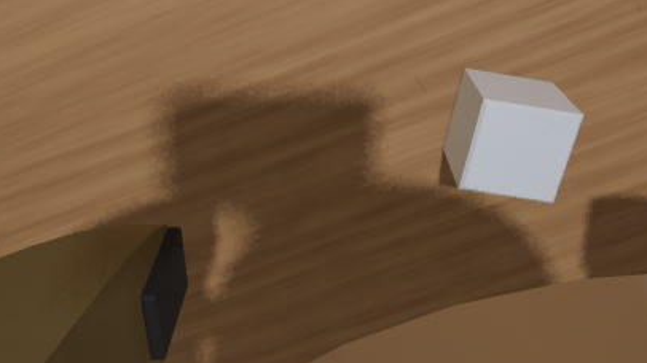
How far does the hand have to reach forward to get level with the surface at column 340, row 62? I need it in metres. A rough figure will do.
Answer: Looks like 0.06m.
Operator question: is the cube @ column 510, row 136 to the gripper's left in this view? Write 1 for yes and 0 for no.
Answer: 0
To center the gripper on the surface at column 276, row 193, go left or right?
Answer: The surface at column 276, row 193? left.
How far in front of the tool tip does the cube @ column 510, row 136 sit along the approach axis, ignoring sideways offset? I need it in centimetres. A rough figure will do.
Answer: 4cm along the approach axis.
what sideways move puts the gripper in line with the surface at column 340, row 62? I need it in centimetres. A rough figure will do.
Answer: Just about 2cm to the left.
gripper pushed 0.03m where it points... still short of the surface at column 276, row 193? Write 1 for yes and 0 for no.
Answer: 1
